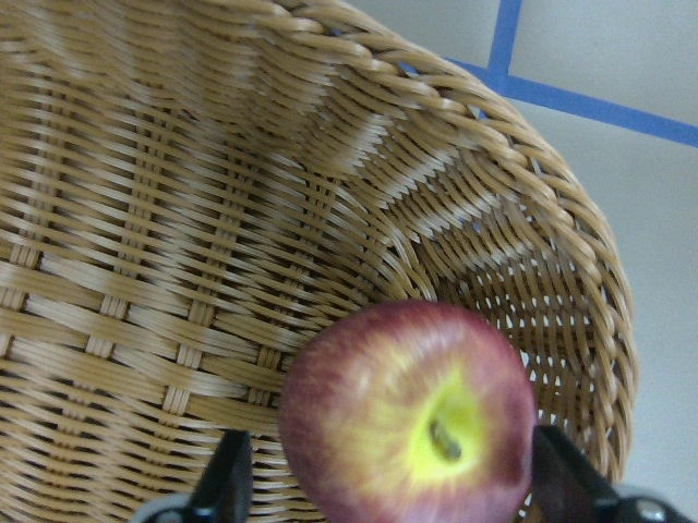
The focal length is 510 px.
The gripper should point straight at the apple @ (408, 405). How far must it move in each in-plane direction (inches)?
0.2 in to the right, then 0.5 in up
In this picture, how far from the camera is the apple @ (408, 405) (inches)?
around 6.1 in
